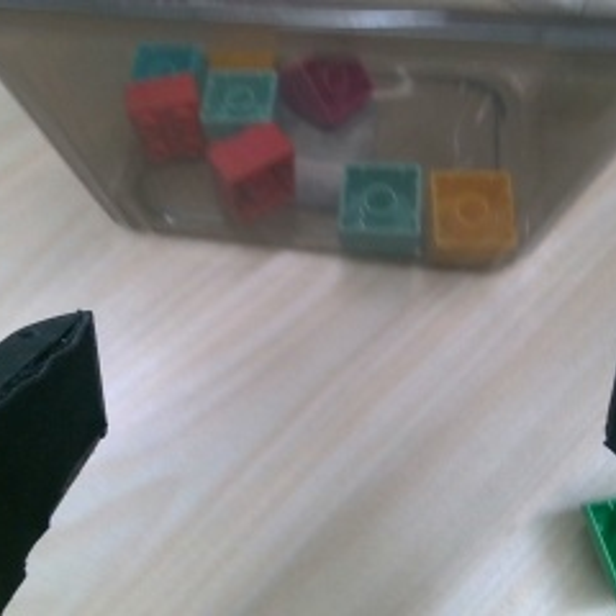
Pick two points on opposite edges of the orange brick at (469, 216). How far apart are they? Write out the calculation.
True size ≈ 2.9 cm
Edge pixels: (432, 216), (514, 216)
Apparent size = 514 - 432 = 82 px
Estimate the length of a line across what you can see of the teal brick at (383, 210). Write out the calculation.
True size ≈ 3.0 cm
Edge pixels: (340, 210), (422, 210)
Apparent size = 422 - 340 = 82 px
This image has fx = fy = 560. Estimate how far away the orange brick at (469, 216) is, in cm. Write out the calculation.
Distance from the camera = focal length · true size / apparent size = 560 · 2.9 / 82 = 19.8 cm
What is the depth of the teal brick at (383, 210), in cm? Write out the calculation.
Distance from the camera = focal length · true size / apparent size = 560 · 3.0 / 82 = 20.5 cm
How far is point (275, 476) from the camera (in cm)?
20.5
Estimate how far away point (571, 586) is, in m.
0.185
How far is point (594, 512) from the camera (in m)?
0.182
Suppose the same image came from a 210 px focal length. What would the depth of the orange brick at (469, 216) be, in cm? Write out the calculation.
Distance from the camera = focal length · true size / apparent size = 210 · 2.9 / 82 = 7.4 cm
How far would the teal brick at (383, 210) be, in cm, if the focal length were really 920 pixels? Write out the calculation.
Distance from the camera = focal length · true size / apparent size = 920 · 3.0 / 82 = 33.7 cm
